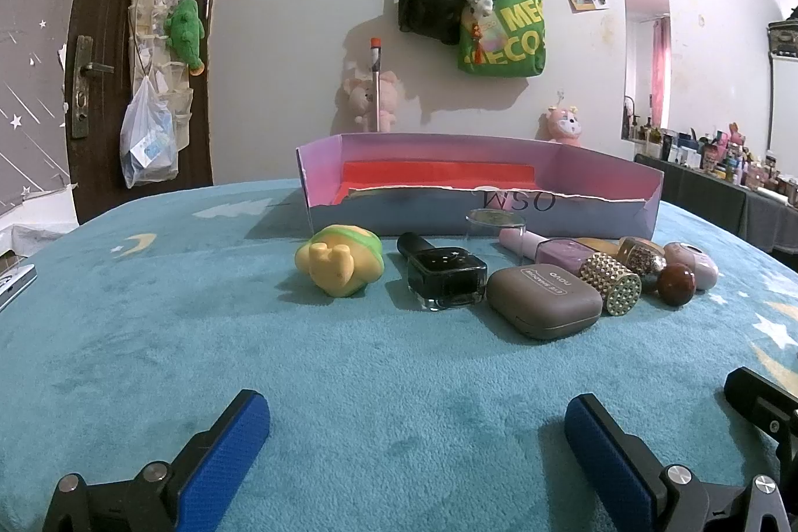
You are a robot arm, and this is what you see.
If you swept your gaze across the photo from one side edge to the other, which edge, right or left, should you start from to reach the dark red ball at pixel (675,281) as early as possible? Right
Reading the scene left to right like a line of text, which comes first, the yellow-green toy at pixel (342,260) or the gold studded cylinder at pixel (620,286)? The yellow-green toy
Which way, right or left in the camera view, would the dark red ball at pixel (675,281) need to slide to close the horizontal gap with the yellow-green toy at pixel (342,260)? Left
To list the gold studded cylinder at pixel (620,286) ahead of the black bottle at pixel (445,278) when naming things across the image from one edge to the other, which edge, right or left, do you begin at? Right
